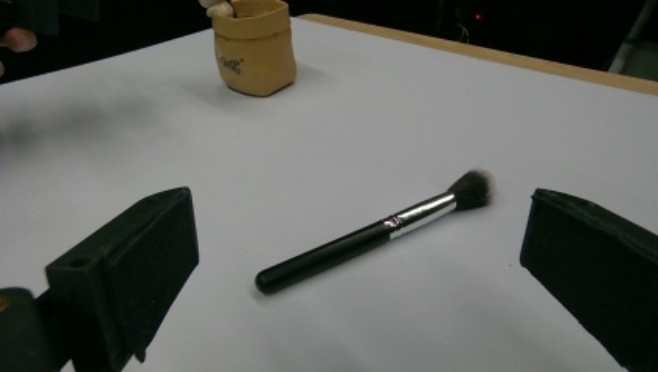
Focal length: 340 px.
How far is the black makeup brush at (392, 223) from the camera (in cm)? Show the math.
Real span: about 14.0 cm
Opposite edges: (255, 280), (489, 184)
Span in the image = sqrt((489 - 255)^2 + (280 - 184)^2) = 253 px
Distance = focal length * real span / span in the image = 340 * 14.0 / 253 = 18.8 cm
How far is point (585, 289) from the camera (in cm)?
7.5
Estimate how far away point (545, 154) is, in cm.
24.3
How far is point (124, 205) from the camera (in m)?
0.23
